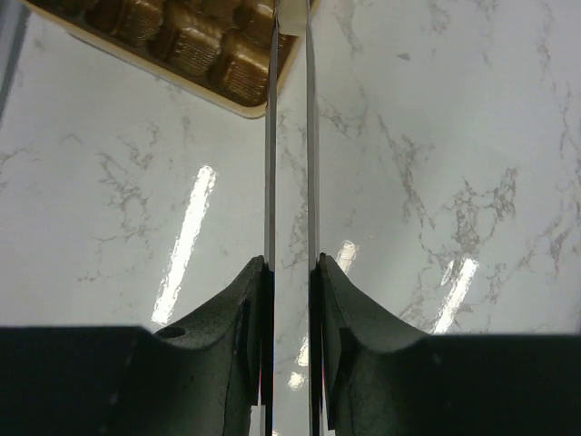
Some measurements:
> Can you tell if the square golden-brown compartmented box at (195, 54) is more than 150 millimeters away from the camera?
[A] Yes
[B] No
[A] Yes
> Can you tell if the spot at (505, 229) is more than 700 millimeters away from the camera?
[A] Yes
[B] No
[B] No
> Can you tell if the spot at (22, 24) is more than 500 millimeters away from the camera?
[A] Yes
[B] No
[B] No
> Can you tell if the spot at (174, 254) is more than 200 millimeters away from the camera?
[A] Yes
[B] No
[A] Yes
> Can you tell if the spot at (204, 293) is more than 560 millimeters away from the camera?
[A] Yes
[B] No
[B] No
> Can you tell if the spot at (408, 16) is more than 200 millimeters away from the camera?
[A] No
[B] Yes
[B] Yes
